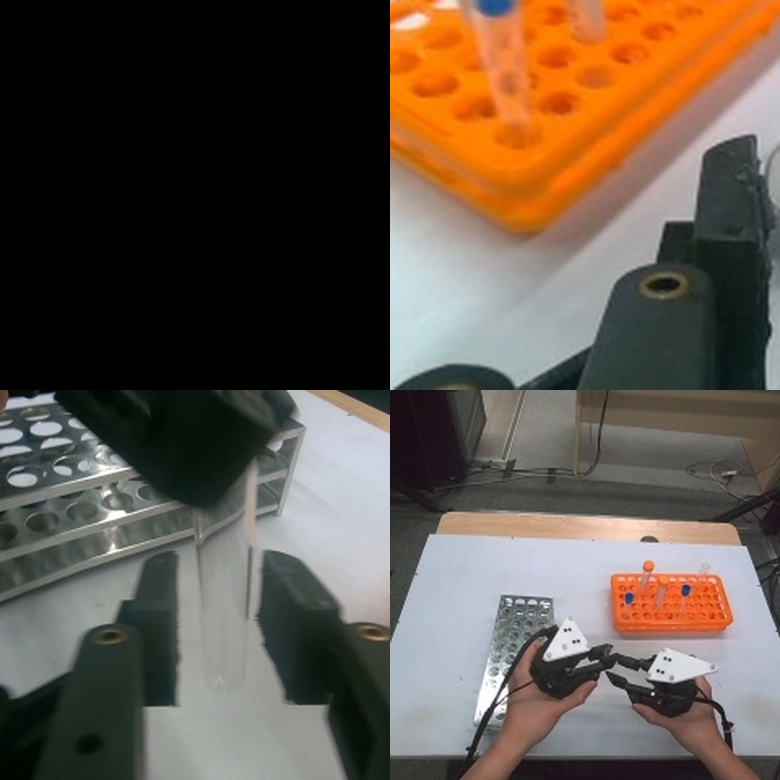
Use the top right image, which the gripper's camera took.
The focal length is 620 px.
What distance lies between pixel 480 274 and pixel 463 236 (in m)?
0.021

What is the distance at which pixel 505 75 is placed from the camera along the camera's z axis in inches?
8.68

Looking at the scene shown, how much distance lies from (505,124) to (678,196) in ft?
0.287

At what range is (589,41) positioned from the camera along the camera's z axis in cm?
28.4

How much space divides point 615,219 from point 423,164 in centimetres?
8.2

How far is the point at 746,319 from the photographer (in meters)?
0.079

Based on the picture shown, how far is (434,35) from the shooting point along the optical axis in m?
0.293

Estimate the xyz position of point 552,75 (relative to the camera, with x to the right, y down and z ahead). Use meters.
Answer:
(-0.012, -0.050, 0.270)

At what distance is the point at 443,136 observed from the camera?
24.9 centimetres

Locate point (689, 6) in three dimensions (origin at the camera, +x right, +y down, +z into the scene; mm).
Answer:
(51, -93, 304)

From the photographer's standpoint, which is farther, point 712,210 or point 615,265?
point 615,265

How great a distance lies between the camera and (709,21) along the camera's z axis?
0.295 metres

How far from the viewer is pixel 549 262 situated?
26.6cm

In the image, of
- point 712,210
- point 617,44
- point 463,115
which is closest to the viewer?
point 712,210

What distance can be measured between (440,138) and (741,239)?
188 millimetres

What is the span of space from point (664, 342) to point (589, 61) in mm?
223

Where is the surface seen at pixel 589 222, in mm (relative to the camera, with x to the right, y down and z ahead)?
(3, 12, 279)

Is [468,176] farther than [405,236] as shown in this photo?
No

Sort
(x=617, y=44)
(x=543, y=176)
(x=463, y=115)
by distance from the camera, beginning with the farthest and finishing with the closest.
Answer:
(x=617, y=44) → (x=463, y=115) → (x=543, y=176)

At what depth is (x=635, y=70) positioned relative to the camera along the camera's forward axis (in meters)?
0.271

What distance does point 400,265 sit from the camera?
0.271 metres

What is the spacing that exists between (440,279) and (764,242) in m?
0.202
